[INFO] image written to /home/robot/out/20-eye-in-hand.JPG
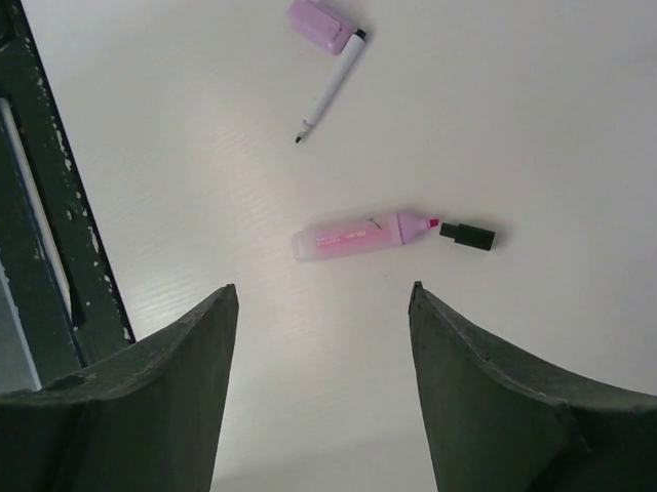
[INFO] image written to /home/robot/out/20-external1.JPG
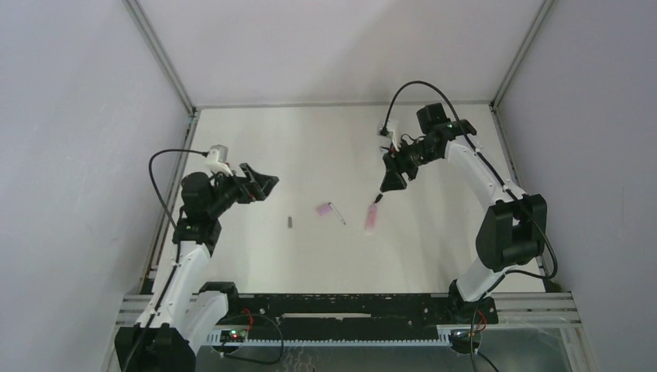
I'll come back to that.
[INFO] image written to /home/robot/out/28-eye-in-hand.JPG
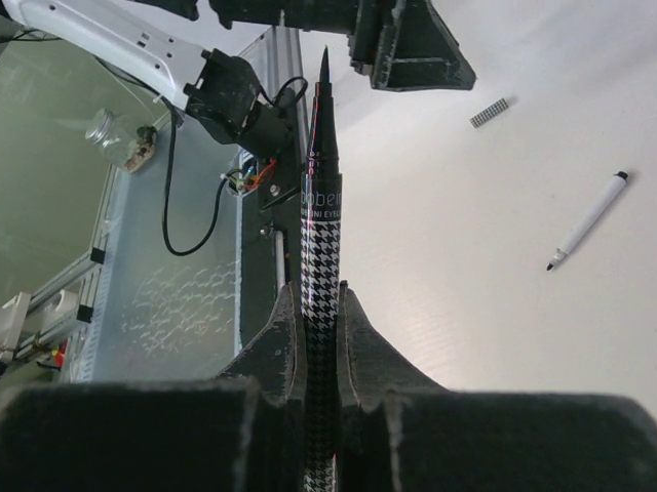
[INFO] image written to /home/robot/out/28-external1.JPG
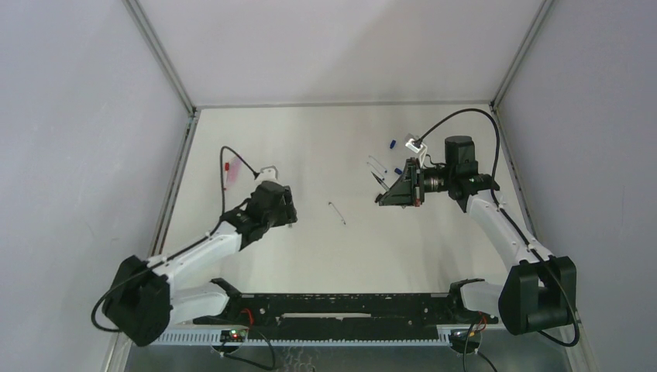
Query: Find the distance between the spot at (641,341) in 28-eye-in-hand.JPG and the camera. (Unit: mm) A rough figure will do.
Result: 275 millimeters
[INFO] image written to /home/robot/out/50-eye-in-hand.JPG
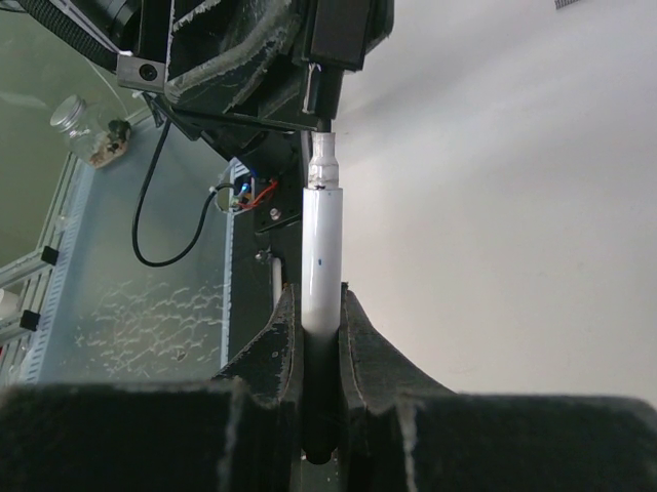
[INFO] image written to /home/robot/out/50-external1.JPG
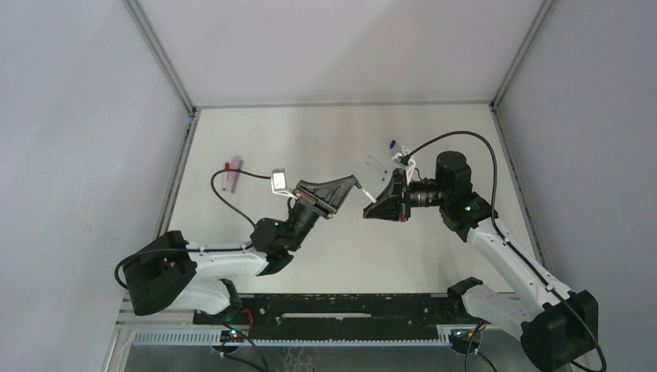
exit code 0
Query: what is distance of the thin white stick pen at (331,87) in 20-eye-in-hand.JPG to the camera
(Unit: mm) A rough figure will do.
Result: 310 millimeters
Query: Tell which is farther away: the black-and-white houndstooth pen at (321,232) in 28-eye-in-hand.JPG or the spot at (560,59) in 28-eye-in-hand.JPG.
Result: the spot at (560,59) in 28-eye-in-hand.JPG
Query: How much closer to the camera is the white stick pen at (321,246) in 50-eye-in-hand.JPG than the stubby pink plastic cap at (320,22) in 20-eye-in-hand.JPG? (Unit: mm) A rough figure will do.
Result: 201 millimeters
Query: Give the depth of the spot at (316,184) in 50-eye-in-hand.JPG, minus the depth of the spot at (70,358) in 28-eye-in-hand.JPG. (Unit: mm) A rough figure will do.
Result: -662 millimeters
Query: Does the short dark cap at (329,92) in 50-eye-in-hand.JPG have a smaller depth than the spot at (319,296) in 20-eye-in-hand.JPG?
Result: yes
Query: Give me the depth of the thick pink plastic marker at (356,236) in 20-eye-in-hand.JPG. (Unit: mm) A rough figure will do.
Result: 304 millimeters
